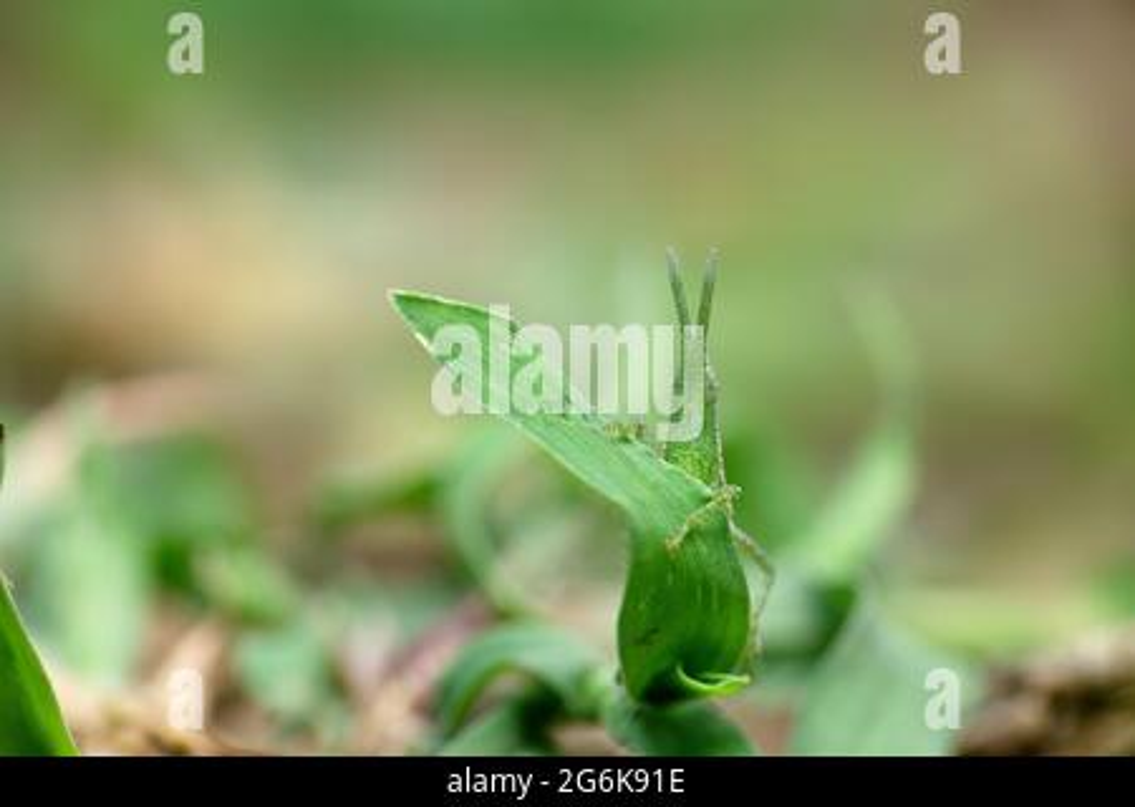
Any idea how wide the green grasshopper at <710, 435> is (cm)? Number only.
0.5
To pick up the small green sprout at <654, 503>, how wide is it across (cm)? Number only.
0.9
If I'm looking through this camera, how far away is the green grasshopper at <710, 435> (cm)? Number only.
21.1
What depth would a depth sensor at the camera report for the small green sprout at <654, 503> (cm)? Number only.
21.1
